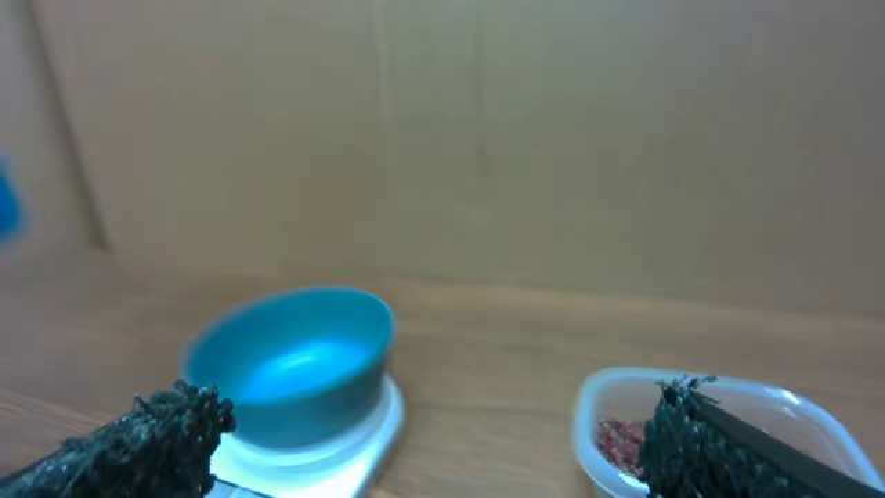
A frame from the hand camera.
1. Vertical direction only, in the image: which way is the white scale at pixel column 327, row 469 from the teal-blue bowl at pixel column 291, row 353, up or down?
Down
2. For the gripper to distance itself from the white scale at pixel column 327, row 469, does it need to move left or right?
Right
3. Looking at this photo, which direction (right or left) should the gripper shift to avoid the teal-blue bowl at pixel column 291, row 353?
Right
